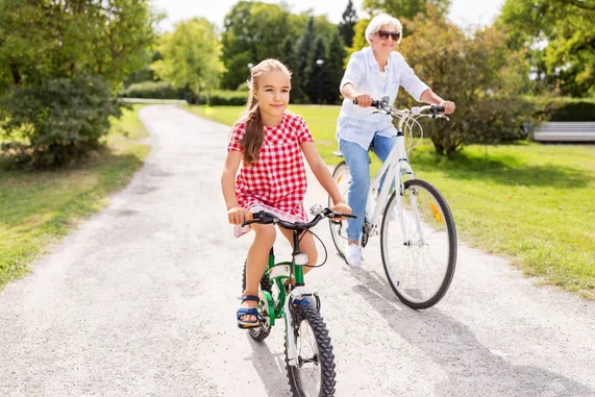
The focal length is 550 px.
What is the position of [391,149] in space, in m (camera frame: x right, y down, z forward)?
(0.77, -0.40, 4.46)

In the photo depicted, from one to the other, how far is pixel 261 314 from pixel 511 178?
853cm

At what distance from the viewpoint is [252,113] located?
2.97m

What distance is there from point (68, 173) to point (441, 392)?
9766mm

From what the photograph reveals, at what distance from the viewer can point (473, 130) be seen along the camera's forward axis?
1173cm

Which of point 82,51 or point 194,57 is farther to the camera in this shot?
point 194,57

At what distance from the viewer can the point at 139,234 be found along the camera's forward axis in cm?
623

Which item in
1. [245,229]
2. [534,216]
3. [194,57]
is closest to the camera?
[245,229]

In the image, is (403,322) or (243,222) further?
(403,322)

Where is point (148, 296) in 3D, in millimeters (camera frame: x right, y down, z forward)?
(-1192, 784, 4373)

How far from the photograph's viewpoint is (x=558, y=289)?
4.38 m

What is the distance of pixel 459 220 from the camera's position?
662cm

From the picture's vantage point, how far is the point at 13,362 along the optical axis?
131 inches

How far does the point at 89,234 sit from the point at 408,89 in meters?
3.90

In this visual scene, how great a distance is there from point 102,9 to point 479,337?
10785 mm

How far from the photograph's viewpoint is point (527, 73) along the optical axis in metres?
12.4

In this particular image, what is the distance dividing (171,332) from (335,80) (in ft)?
199

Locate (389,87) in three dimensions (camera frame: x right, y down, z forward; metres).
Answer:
(0.76, -0.92, 4.53)

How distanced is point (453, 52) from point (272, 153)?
31.2 feet

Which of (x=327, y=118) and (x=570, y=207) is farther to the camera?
(x=327, y=118)

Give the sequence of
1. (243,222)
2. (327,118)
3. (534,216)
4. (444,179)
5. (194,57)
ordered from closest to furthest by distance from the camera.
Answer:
(243,222) → (534,216) → (444,179) → (327,118) → (194,57)

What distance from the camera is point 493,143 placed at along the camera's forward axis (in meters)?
11.8

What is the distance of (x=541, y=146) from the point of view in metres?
16.8
